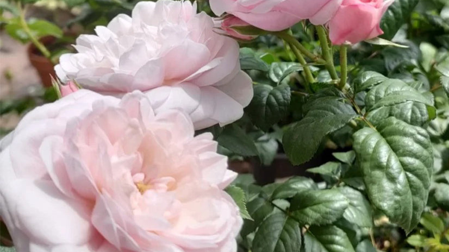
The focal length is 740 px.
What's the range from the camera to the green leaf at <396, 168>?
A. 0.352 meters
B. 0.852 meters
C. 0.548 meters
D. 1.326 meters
A
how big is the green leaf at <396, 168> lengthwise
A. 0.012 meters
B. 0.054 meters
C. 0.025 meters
B
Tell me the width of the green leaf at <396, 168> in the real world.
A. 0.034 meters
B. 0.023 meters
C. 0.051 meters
A
